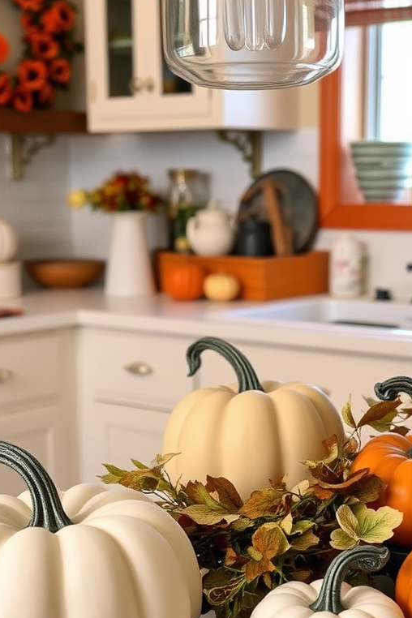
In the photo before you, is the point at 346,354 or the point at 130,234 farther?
the point at 130,234

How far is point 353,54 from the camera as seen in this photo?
12.9 feet

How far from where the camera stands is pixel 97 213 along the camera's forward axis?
4.50 m

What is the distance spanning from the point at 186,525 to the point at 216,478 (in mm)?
58

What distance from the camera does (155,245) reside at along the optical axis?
4.30 metres

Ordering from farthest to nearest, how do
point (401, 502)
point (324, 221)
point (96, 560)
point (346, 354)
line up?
point (324, 221) → point (346, 354) → point (401, 502) → point (96, 560)

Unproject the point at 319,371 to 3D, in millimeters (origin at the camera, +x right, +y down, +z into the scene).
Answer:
(292, 161, 3069)

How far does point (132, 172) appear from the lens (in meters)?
4.28

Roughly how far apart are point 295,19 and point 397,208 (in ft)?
8.67

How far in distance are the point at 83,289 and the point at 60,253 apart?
338 millimetres

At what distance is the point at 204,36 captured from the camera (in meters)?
1.17

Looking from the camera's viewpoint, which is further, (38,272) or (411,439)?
(38,272)

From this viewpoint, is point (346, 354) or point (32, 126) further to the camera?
point (32, 126)

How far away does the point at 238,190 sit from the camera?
4.14 metres

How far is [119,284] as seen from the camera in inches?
158

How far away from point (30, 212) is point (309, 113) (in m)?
1.13

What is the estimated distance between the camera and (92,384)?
3615 mm

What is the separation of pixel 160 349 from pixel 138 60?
41.5 inches

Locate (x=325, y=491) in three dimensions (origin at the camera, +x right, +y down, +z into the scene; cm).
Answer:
(11, 16, 107)

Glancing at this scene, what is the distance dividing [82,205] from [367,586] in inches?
125

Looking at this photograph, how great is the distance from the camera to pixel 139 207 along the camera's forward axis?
4058 millimetres

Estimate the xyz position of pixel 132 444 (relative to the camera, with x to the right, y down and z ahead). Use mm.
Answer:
(-216, 398, 3529)

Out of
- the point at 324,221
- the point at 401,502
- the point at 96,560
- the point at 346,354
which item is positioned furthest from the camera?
the point at 324,221
